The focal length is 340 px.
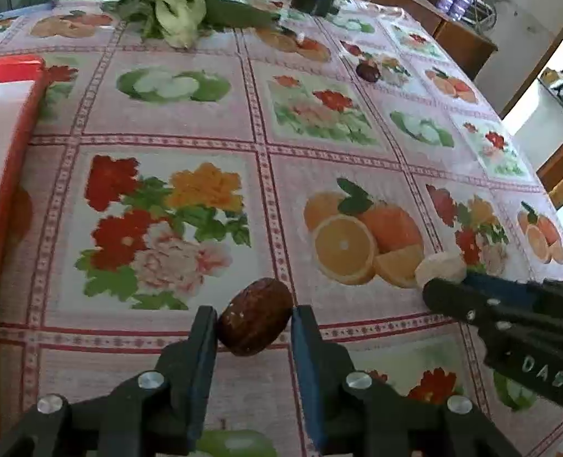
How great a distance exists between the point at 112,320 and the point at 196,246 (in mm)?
56

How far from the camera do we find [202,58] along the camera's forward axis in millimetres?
261

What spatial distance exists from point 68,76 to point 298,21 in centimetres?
30.4

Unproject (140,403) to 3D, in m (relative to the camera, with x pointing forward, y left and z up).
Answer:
(0.064, 0.031, -0.039)

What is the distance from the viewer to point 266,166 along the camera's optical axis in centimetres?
21.2

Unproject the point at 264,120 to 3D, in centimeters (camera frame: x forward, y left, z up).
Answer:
(23.6, 1.1, 7.8)

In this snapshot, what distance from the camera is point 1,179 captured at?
114 mm

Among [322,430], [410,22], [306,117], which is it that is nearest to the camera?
[322,430]

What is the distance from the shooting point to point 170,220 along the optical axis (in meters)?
0.169

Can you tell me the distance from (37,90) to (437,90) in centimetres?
43.8

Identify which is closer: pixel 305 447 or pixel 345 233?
pixel 305 447

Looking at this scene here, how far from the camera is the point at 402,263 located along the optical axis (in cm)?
20.6

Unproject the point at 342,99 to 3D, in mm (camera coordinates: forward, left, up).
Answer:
(292, -57, 118)

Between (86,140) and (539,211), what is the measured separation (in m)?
0.444

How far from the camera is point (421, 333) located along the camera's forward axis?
0.596 feet

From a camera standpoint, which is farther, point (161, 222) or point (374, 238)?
point (374, 238)

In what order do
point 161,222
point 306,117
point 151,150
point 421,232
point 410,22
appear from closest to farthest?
point 161,222
point 151,150
point 421,232
point 306,117
point 410,22

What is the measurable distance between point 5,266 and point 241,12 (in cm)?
33.9

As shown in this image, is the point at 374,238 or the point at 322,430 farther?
the point at 374,238

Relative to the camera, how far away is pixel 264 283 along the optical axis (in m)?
0.123

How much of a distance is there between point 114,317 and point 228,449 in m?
0.076

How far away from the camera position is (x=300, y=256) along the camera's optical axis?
184mm

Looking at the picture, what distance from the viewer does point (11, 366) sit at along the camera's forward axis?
0.102m
